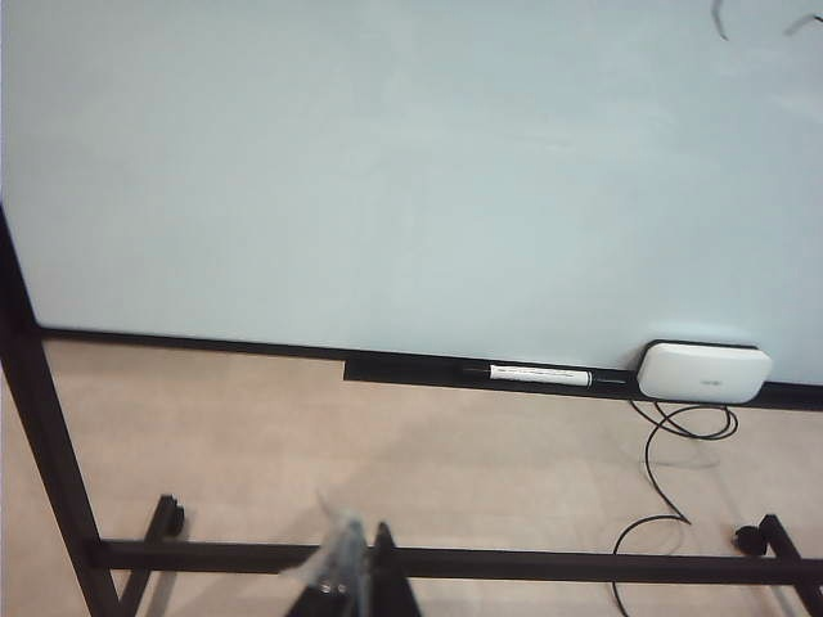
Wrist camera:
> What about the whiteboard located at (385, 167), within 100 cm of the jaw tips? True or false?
true
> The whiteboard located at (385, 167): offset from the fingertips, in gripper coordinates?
2.6 cm to the left; 5.3 cm down; 42.1 cm forward
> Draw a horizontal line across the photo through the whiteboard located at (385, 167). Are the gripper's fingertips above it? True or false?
false
